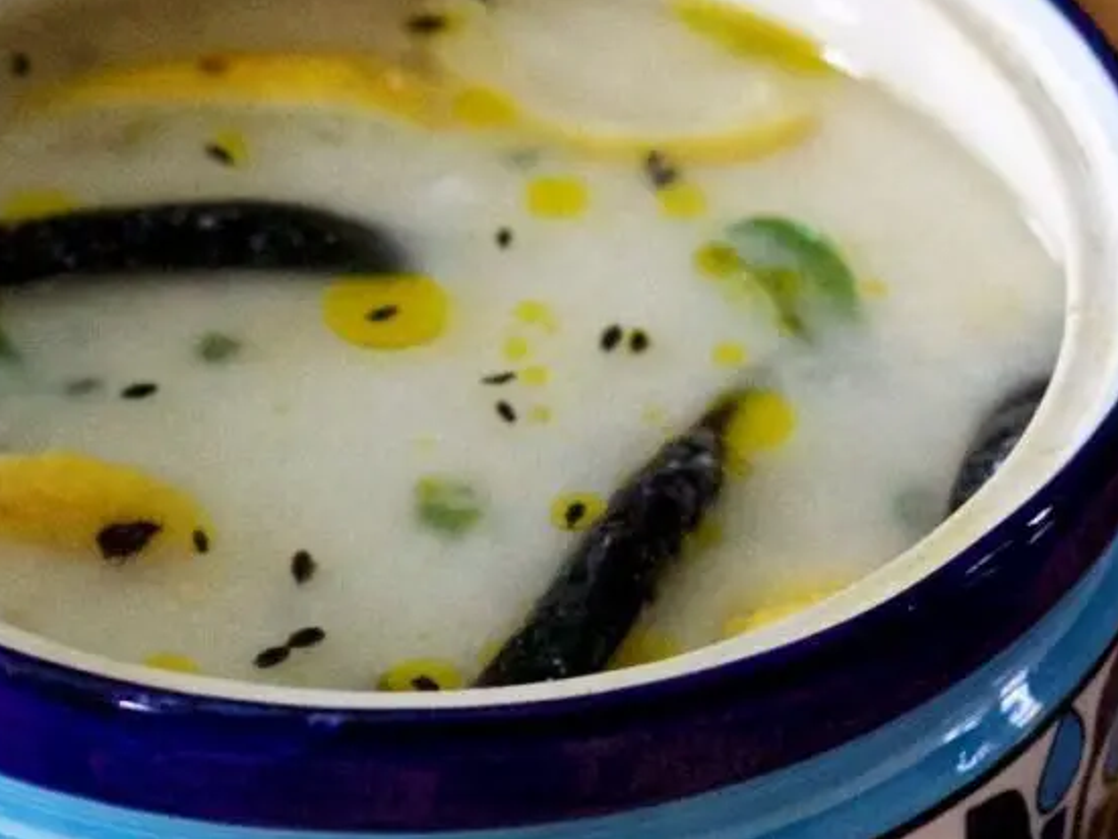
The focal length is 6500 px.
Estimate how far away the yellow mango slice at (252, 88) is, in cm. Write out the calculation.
Edge pixels: (44, 94), (525, 122)
Actual span ≈ 5.6 cm
Span in the image = √((525 − 44)² + (122 − 94)²) = 482 px
Depth = focal length × actual span / span in the image = 6500 × 5.6 / 482 = 75.5 cm
